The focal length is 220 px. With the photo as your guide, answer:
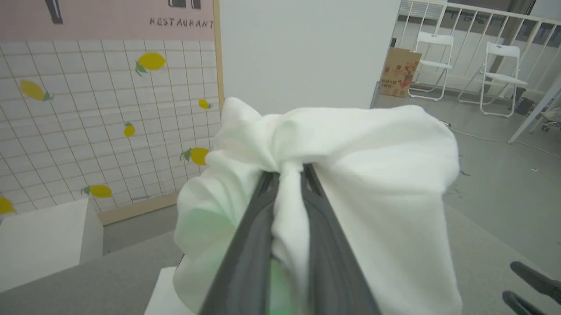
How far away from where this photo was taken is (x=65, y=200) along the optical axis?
0.631m

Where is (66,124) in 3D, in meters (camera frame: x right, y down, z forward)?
(-0.576, -0.067, 0.550)

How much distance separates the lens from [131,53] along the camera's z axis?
559 mm

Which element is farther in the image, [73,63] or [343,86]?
[343,86]

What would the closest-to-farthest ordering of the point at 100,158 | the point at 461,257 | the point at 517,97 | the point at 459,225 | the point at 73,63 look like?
the point at 461,257 → the point at 459,225 → the point at 73,63 → the point at 100,158 → the point at 517,97

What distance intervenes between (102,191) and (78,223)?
12.4 cm

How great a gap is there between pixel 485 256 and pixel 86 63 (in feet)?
3.204

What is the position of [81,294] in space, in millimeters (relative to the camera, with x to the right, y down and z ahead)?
(-261, 191, 261)

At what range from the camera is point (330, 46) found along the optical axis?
116.2cm

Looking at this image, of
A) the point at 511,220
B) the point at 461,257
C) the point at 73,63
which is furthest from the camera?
the point at 511,220

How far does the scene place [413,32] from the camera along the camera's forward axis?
3144 mm

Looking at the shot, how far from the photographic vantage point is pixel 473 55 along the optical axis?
2.984 meters

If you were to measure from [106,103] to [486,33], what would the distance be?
4341mm

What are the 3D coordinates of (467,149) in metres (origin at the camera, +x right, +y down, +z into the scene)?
(1.528, 0.007, 1.692)

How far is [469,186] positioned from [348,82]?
1.000 meters

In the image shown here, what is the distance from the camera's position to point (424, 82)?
10.349 feet

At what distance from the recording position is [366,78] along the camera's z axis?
1.459 m

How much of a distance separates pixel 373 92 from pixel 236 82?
3.475 feet

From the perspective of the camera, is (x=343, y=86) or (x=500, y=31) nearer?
(x=343, y=86)

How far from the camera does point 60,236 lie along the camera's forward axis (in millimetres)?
540

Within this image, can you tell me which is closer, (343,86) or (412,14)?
(343,86)

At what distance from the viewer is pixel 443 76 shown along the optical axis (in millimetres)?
3070

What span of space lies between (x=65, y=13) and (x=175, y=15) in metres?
0.243
